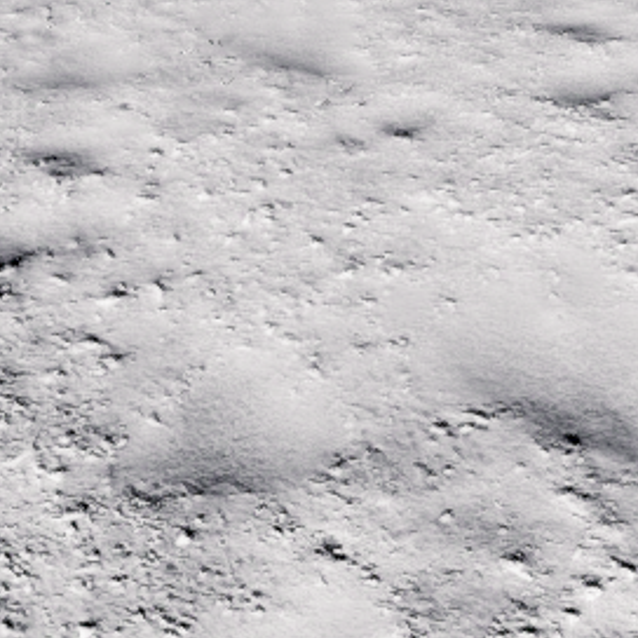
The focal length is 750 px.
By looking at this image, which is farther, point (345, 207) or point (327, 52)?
point (327, 52)

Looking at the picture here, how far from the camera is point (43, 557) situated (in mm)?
3239

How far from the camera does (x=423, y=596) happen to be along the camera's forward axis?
284 cm

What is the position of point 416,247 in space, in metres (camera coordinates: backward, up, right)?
(-4.57, 0.40, 0.60)

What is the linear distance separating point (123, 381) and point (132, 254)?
3.47 ft

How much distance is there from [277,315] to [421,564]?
68.8 inches

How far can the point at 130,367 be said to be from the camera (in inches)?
160

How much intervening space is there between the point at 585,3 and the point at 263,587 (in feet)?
19.6

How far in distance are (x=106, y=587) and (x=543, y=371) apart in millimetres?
2249

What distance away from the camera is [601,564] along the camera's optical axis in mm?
2839

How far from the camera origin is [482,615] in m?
2.75

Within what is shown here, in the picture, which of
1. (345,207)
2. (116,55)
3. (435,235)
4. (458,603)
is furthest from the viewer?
(116,55)

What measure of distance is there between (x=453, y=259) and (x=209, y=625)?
2.51 meters

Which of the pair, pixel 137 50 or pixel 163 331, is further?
pixel 137 50

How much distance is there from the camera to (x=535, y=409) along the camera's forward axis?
3.52 m

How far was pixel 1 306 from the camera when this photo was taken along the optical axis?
4558 millimetres

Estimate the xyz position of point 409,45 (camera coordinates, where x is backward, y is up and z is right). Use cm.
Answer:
(-653, 213, 79)

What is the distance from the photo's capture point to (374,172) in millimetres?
5212

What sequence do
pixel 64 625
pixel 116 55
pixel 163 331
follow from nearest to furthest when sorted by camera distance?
pixel 64 625
pixel 163 331
pixel 116 55

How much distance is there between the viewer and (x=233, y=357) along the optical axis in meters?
4.03

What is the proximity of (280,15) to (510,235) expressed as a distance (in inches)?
142

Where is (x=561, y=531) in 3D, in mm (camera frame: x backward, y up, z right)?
(-2984, -902, 1034)

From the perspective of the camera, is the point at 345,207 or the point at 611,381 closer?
the point at 611,381
